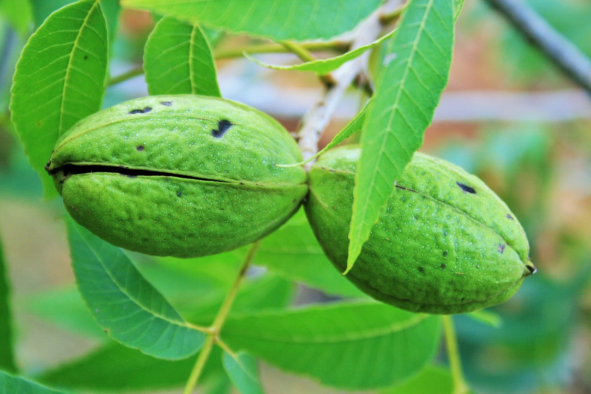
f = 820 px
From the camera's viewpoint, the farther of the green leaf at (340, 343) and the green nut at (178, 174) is the green leaf.
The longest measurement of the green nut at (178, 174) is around 4.5 centimetres.
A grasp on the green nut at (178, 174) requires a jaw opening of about 2.8 centimetres.
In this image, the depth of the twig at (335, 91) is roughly 18.2 centimetres.
